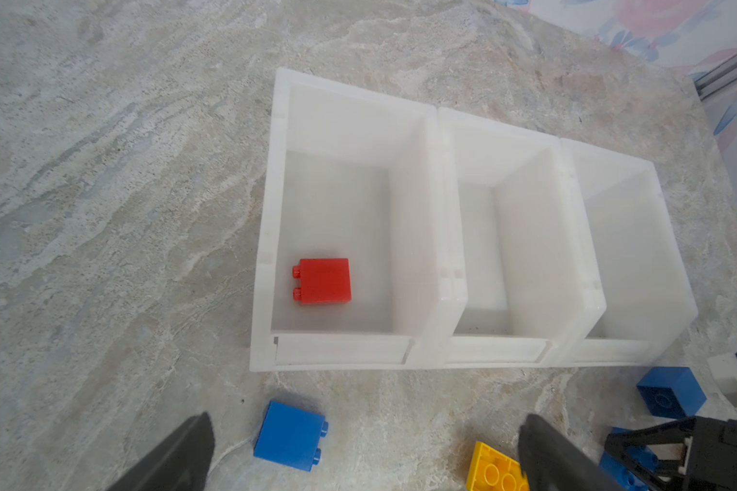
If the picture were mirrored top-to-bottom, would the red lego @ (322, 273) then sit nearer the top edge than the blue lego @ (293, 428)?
no
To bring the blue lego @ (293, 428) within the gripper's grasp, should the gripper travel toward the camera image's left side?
yes
